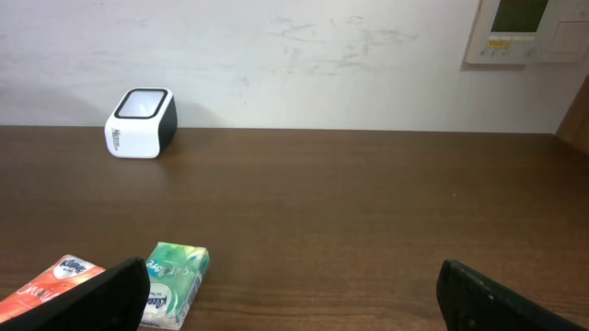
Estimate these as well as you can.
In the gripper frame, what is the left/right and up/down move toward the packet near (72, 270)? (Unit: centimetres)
20 to the left; 13 down
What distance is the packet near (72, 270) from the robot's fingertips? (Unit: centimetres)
27
